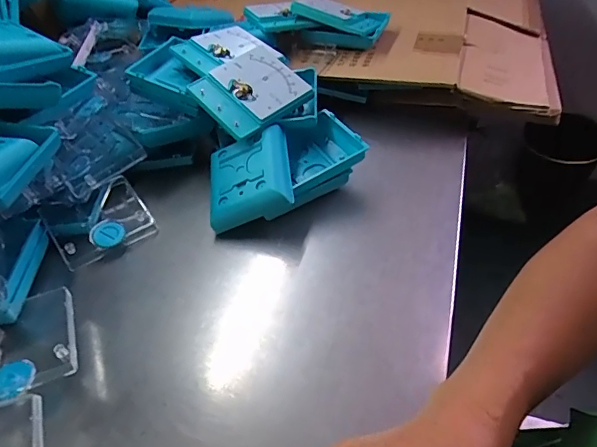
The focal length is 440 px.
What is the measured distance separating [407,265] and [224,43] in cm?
37.0

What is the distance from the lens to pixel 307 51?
65.4 centimetres

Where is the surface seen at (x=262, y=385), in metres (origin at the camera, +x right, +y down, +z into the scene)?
(-0.029, 0.128, 0.352)

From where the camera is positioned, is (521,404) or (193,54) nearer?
(521,404)

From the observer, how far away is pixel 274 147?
47.7 centimetres

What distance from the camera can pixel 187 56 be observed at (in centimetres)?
54.7

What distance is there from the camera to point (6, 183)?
366 millimetres

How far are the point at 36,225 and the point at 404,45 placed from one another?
1.688 feet

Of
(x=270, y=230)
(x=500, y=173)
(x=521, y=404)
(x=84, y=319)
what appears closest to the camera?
(x=521, y=404)

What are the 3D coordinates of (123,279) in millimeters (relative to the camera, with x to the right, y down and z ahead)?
(-175, 56, 443)

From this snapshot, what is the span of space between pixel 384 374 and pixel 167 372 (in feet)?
0.583

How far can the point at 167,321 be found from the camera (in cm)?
40.6

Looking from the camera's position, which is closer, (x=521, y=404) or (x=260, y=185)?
(x=521, y=404)

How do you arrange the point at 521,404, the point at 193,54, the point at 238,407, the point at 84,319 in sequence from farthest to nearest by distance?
the point at 193,54 → the point at 84,319 → the point at 238,407 → the point at 521,404

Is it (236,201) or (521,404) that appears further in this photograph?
(236,201)

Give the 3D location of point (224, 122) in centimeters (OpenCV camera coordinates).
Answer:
(-8.1, -11.0, 48.5)

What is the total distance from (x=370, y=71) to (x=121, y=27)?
0.368 m

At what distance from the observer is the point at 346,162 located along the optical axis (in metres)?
0.482

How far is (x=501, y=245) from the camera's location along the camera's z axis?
4.829 ft

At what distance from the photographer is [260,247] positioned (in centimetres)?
45.6

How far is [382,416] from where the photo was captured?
1.075ft

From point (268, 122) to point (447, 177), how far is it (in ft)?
0.701

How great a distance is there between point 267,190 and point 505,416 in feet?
0.928
